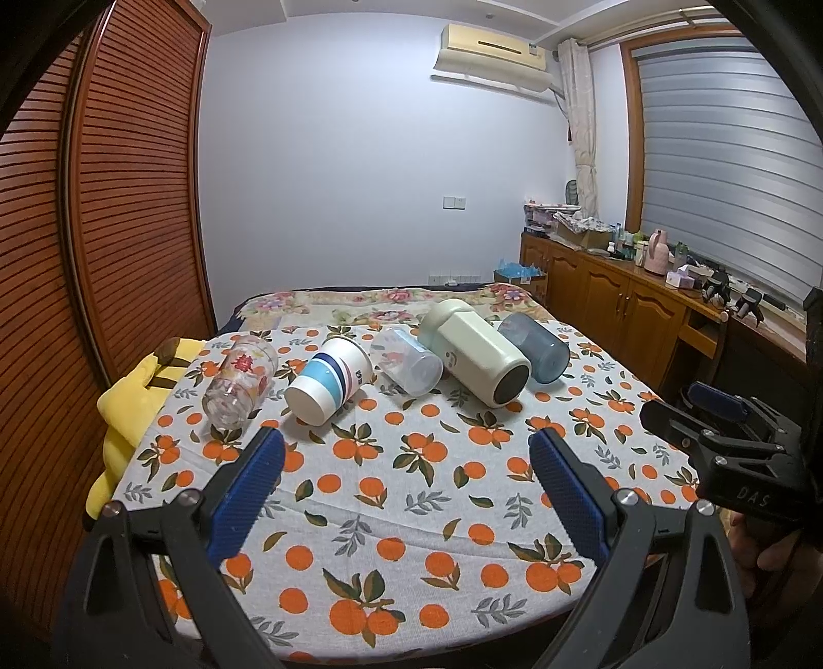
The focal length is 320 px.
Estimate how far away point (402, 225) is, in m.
2.179
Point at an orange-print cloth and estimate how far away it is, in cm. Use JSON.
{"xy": [410, 530], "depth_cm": 21.1}
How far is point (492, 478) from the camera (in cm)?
25.9
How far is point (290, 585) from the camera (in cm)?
15.8
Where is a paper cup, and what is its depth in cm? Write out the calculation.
Pixel: (338, 368)
Opposite edges: (292, 411), (362, 349)
Apparent size = sqrt((362 - 292)**2 + (411 - 349)**2) = 94 px
Actual size ~ 10.1 cm
Distance = focal length * actual size / apparent size = 320 * 10.1 / 94 = 34.4 cm
